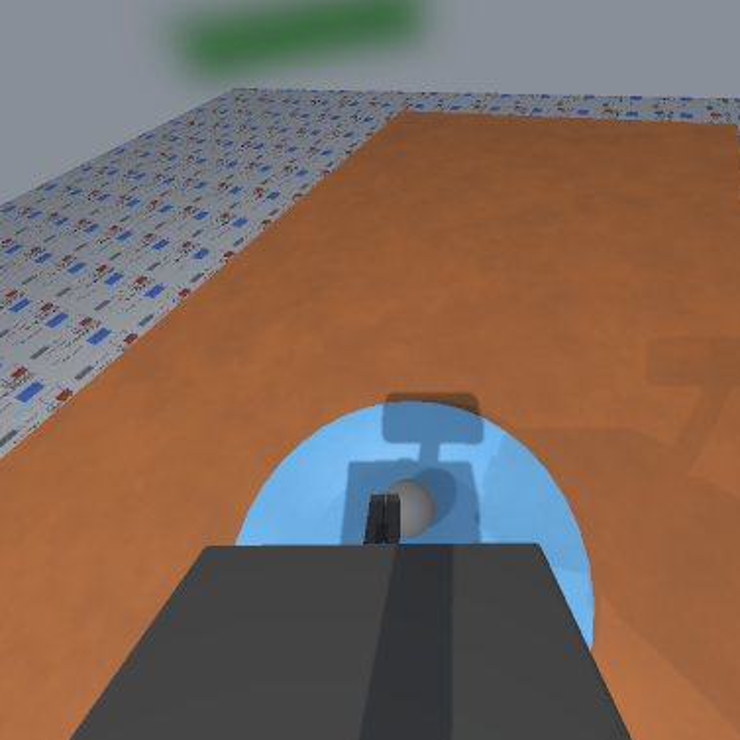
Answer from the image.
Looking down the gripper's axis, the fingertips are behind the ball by 7.0cm.
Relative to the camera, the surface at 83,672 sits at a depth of 23.5cm.
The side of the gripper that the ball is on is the right.
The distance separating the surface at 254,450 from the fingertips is 21.5cm.
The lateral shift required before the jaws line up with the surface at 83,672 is 20.7cm to the left.
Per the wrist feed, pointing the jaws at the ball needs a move down.
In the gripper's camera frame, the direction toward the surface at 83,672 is down.
